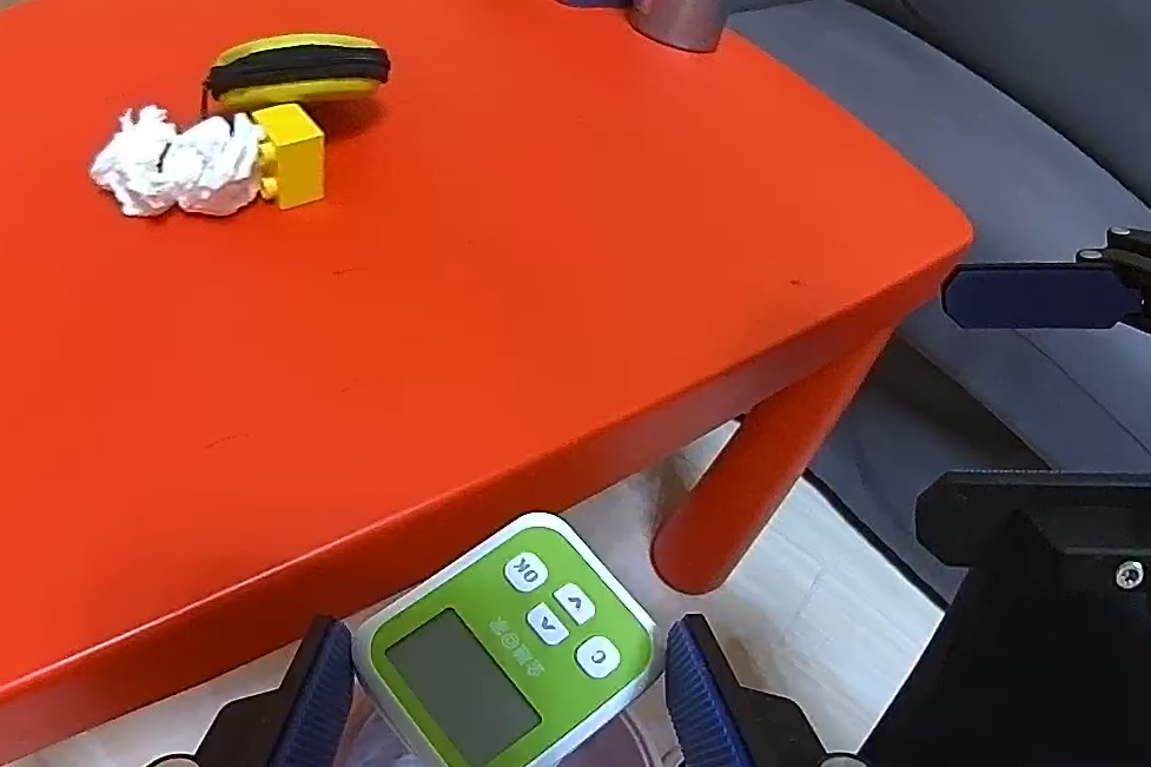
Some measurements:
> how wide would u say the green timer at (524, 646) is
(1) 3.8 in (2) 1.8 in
(2)
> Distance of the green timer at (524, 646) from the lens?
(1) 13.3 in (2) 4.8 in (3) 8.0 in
(2)
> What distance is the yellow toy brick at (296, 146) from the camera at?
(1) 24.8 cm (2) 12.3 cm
(1)
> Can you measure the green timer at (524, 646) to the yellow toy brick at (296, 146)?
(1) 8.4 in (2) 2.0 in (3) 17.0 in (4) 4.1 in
(1)
